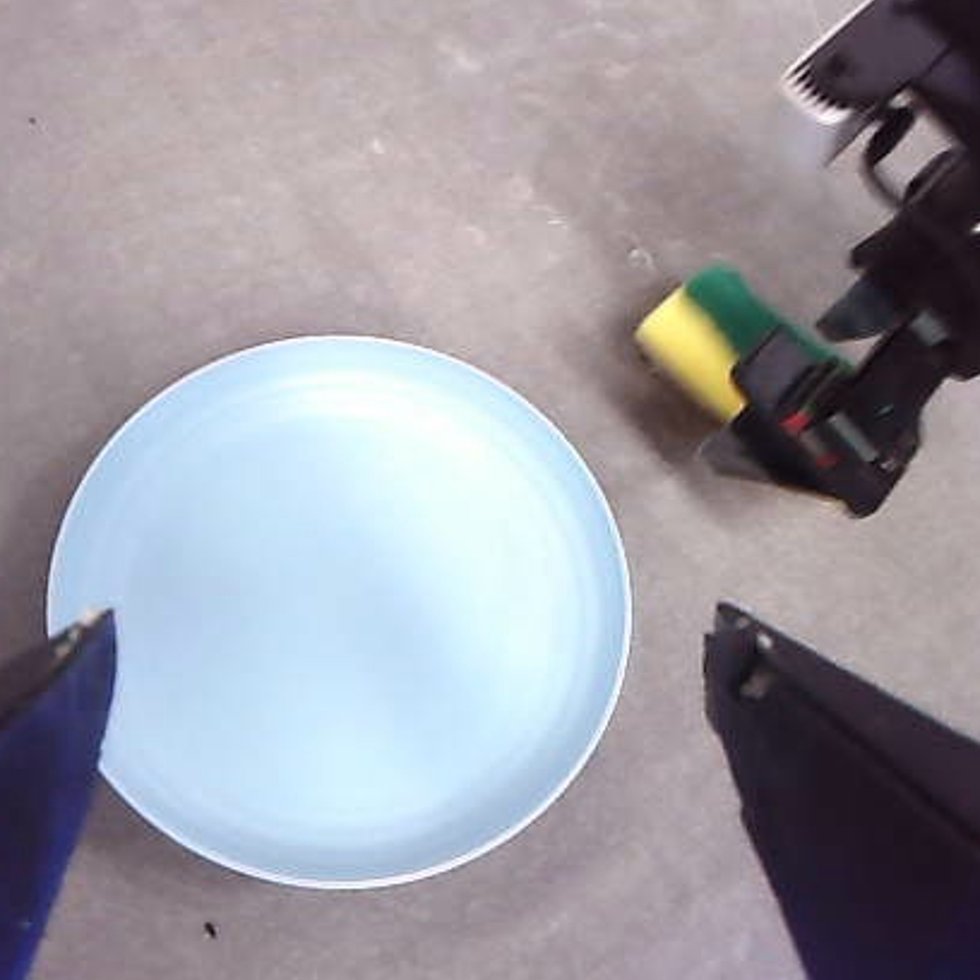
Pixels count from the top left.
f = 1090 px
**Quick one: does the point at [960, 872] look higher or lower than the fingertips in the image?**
lower

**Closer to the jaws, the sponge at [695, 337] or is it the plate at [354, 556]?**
plate

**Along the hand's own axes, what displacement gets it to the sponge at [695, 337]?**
right: 11.1 cm / down: 4.6 cm / forward: 29.8 cm

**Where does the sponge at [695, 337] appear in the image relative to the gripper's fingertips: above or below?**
above

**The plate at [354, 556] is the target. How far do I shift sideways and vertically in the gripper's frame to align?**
left: 2.1 cm / down: 11.3 cm

